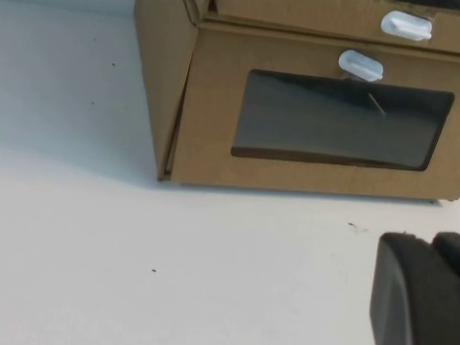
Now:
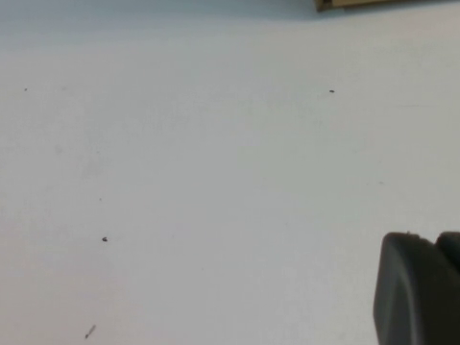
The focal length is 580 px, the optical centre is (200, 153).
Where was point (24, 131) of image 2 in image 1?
out of view
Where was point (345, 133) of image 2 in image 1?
[155, 318]
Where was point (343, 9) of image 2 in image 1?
[179, 184]
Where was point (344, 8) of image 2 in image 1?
[180, 183]
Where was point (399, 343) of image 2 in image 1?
on the gripper
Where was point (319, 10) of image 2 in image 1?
[159, 179]
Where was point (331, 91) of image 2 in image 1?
[152, 270]
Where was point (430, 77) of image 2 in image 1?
[237, 270]
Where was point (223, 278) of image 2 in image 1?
out of view
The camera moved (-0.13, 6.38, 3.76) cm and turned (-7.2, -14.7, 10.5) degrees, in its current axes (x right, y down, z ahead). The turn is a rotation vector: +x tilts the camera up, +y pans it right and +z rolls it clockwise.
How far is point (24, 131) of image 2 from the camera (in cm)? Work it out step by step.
In image 1: out of view, so can't triangulate
Estimated depth ≈ 36.0 cm
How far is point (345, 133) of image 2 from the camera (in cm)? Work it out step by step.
In image 1: (155, 318)
Lens distortion: small
With the camera's turn undone = (155, 318) rotated by (7.2, 14.7, -10.5) degrees = (328, 236)
Shift in y = 236 - 133 = 103 px
Pixels from centre = 236 - 153 = 83 px
Depth = (focal length × move down - pixels from centre × move ahead) / shift = (580 × 6.38 - 83 × 3.76) / 103 = (3700.4 - 312.08) / 103 = 3388.32 / 103 = 32.9 cm
